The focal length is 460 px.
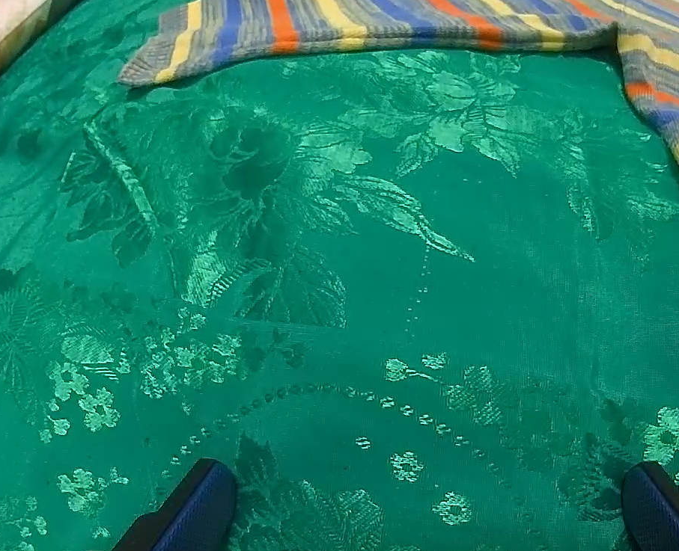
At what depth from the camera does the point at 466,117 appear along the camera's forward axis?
0.526 ft

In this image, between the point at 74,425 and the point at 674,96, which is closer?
the point at 74,425

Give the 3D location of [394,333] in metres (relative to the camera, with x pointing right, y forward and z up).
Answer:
(0.014, 0.116, -0.015)

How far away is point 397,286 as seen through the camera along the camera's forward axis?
4.85 inches

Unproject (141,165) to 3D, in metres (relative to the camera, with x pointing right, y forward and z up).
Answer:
(-0.079, 0.168, 0.044)

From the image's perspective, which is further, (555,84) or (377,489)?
(555,84)

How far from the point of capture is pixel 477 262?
0.12 m

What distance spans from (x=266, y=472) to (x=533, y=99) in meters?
0.16

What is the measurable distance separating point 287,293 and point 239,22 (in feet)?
0.59

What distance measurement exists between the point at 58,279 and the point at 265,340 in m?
0.09

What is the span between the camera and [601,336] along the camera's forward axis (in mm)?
107

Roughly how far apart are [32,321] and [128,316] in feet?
0.14

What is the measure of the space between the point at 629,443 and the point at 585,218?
71 millimetres

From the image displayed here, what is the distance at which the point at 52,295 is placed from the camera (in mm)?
140

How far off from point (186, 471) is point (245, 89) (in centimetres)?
15.2

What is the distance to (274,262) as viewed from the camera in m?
0.13

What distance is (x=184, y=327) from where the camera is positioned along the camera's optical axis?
12.5cm

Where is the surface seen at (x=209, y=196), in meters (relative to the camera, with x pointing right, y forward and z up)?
(-0.045, 0.152, 0.027)

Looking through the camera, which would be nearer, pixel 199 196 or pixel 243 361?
pixel 243 361

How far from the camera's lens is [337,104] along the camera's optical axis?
172 mm

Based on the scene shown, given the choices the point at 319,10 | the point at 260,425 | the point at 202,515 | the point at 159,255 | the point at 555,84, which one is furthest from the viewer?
the point at 319,10

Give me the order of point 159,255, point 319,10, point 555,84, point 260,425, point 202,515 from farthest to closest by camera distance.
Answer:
point 319,10, point 555,84, point 159,255, point 260,425, point 202,515

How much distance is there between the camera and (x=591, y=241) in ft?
0.41
